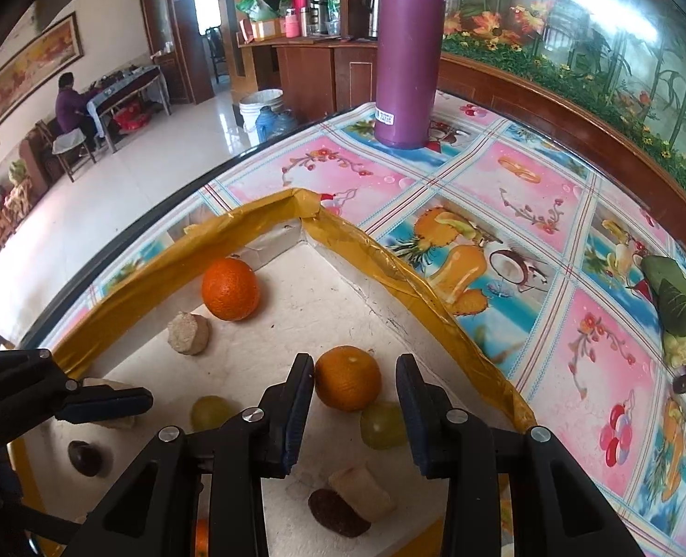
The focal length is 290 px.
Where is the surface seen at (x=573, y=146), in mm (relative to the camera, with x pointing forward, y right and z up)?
(681, 810, 480)

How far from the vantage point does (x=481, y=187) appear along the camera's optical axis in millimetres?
241

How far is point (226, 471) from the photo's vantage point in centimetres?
5.3

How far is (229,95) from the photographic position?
2757mm

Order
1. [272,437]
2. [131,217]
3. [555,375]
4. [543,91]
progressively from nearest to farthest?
[272,437] < [555,375] < [543,91] < [131,217]

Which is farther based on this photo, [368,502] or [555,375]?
[555,375]

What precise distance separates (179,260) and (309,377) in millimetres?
101

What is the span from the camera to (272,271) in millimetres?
181

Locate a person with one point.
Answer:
(71,103)

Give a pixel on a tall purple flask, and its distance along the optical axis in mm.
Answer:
(410, 61), 207 mm

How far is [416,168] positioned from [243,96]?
7.011 ft

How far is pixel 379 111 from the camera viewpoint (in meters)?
0.26

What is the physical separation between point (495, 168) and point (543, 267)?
0.444 feet

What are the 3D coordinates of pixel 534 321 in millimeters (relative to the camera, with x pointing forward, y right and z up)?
(159, 128, -28)

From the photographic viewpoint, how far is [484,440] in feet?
0.20

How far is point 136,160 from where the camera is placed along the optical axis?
6.547 feet

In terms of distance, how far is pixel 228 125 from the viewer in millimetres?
2155

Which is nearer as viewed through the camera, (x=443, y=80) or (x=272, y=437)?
(x=272, y=437)

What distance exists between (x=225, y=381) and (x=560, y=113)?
113.7cm
